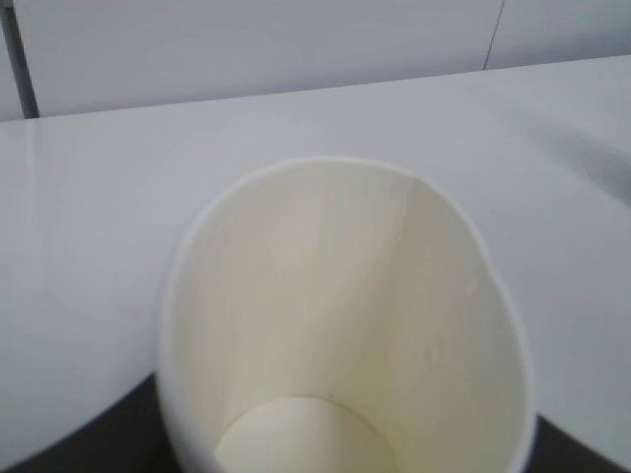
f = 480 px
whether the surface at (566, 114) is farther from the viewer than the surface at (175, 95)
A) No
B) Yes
B) Yes
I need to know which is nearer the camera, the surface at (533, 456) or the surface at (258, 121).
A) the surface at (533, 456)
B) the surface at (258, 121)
A) the surface at (533, 456)
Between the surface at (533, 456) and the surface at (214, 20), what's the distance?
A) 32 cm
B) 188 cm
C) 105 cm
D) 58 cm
A) 32 cm
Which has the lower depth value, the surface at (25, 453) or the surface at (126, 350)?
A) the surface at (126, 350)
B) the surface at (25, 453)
B) the surface at (25, 453)
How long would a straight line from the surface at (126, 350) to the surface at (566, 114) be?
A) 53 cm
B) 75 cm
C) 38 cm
C) 38 cm
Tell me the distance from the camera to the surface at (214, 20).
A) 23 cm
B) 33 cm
B) 33 cm
